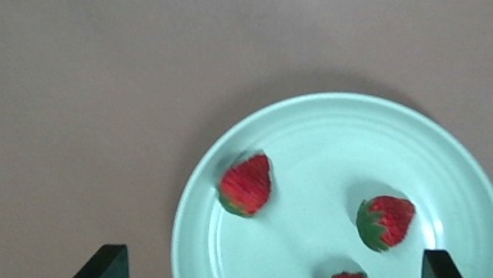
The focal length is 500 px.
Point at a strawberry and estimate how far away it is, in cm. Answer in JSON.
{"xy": [384, 216], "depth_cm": 28.1}
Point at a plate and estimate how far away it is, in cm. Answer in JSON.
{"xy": [249, 276], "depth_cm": 31.7}
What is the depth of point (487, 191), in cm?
28.5
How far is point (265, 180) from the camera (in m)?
0.295
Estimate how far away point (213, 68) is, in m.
0.320
